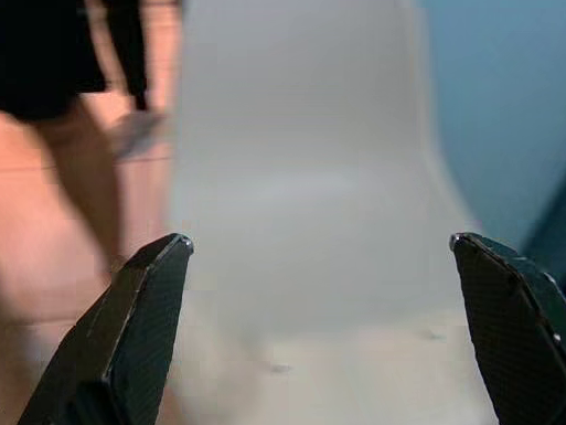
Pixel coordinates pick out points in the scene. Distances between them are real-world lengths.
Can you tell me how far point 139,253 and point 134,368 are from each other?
28 mm

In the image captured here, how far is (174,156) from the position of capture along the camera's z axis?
569 mm

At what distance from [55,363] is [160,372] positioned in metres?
0.023

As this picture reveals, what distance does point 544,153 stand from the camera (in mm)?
831

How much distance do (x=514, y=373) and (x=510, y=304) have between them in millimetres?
12

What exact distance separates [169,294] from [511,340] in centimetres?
6.8

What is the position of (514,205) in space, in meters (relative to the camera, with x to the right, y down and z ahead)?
(0.471, -0.013, 0.900)

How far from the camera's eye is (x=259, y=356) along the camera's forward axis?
19.05 inches

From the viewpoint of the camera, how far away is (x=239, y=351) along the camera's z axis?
487mm

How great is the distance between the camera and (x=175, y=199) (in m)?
0.574

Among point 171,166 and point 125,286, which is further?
point 171,166

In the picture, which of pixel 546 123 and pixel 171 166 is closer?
pixel 171 166

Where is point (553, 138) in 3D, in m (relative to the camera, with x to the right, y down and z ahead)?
(0.503, -0.137, 0.816)

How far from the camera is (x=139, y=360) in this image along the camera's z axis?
0.258ft

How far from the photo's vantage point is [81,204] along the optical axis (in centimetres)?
88.4

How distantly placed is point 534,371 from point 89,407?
72 millimetres

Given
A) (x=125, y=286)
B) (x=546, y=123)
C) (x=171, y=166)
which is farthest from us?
(x=546, y=123)

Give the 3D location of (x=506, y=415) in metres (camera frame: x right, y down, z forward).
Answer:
(0.042, 0.038, 0.083)

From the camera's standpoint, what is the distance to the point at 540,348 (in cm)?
7.3

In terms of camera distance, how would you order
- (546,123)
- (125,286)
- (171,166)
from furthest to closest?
(546,123) → (171,166) → (125,286)

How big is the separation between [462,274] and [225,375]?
0.403m

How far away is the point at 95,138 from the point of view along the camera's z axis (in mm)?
829
